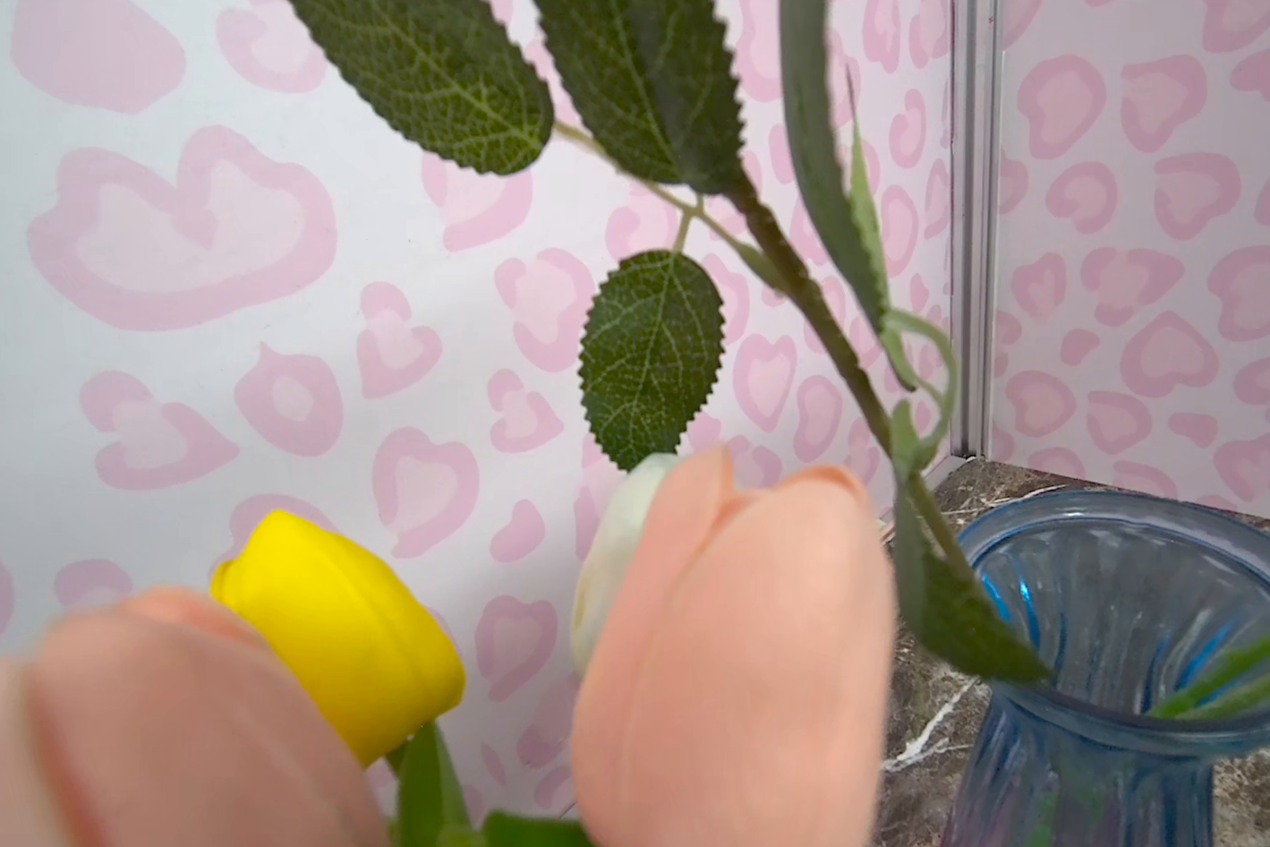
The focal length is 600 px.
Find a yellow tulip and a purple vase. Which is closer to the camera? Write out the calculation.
Yellow tulip: pixel (330, 606), depth ≈ 9.3 cm
Purple vase: pixel (1136, 584), depth ≈ 20.3 cm
Depths: 9.3 < 20.3
Closer to the camera: yellow tulip
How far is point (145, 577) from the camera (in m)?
0.258
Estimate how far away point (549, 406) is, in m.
0.365
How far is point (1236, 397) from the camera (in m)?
0.533
